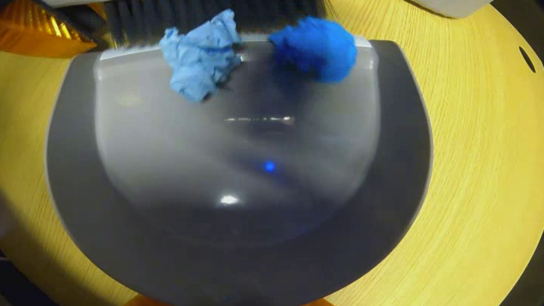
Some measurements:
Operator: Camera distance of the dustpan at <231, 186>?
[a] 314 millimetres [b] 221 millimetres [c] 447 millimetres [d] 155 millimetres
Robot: d
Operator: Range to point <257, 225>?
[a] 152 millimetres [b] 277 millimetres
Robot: a
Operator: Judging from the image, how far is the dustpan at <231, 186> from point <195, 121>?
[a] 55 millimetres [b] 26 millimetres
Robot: a
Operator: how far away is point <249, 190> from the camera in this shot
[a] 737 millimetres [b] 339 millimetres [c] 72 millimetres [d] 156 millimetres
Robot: d
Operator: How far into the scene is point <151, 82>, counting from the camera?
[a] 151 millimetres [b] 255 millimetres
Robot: a
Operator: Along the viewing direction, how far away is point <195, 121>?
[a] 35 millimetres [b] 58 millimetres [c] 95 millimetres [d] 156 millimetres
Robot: d
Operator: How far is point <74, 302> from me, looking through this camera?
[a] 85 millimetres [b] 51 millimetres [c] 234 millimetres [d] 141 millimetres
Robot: d
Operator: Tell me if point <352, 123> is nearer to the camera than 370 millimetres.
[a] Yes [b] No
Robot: a
